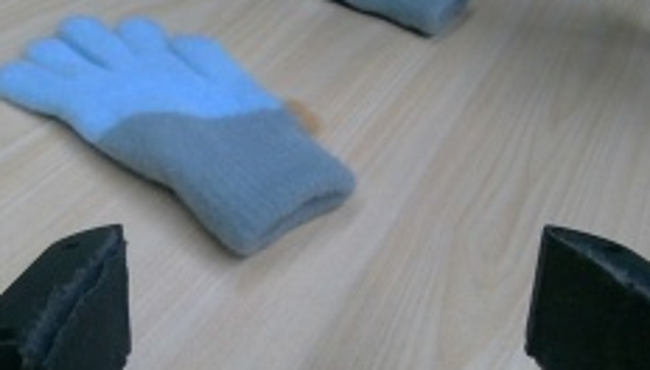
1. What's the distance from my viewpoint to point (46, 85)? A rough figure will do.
Close to 21 cm.
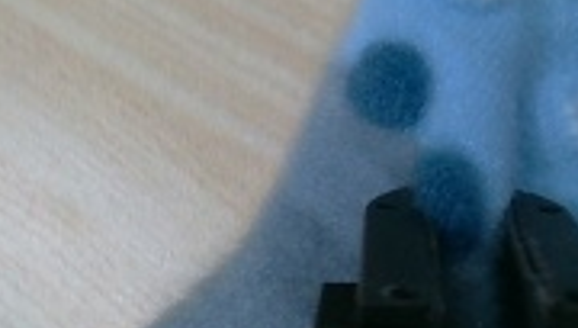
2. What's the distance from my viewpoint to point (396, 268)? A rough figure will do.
Close to 8 cm.
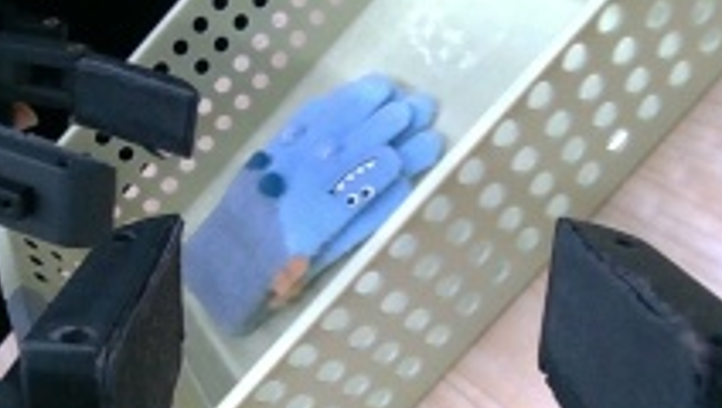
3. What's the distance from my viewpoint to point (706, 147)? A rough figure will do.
Close to 27 cm.
